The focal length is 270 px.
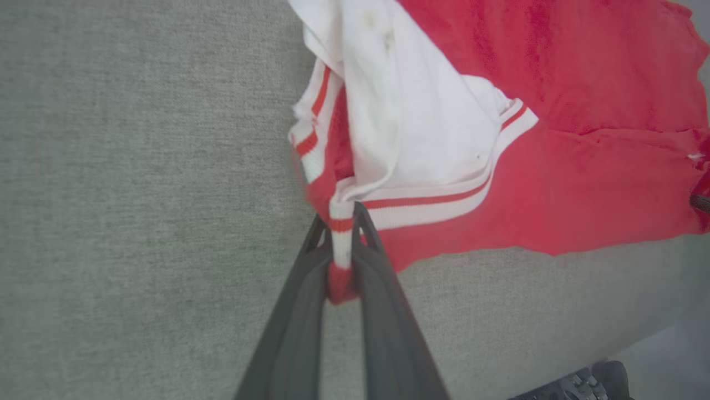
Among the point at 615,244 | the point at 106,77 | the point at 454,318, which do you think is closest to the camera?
the point at 106,77

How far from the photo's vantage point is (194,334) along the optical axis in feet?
0.392

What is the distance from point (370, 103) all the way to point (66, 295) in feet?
0.469

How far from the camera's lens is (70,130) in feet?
0.362

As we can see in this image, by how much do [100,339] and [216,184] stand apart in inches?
3.14

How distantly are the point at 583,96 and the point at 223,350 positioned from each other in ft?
0.912

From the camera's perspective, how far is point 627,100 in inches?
8.41

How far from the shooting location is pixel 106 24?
4.66 inches

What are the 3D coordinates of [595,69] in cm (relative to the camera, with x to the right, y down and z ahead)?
(18.9, -9.2, 20.3)

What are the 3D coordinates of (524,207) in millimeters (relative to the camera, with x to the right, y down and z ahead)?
(110, 12, 172)

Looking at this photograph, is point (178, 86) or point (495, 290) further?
point (495, 290)

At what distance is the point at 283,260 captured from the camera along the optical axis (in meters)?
0.131

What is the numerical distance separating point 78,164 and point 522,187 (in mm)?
229

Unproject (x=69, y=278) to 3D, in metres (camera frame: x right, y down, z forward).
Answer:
(-0.115, 0.036, 0.106)

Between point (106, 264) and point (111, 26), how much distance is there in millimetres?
105

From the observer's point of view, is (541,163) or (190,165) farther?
(541,163)

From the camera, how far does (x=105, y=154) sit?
0.370 feet

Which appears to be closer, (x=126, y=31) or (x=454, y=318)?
(x=126, y=31)

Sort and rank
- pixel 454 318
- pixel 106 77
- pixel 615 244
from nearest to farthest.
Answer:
pixel 106 77
pixel 454 318
pixel 615 244

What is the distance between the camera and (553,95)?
0.611 ft

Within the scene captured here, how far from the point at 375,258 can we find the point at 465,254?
10.7cm

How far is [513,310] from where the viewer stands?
0.578ft

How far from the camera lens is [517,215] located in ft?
0.560
